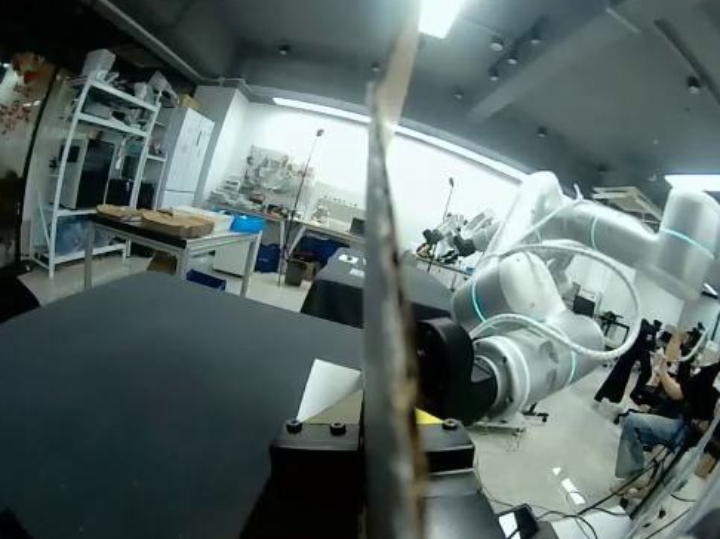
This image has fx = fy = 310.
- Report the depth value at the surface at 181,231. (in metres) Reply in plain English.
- I'd estimate 1.21 metres.
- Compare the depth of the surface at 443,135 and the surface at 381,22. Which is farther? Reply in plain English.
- The surface at 443,135 is further away.
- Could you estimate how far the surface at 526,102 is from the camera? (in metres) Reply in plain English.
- 3.28 metres.
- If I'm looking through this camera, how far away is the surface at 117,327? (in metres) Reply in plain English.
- It's roughly 0.40 metres from the lens.
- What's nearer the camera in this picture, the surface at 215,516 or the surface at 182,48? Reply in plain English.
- I'd say the surface at 215,516.
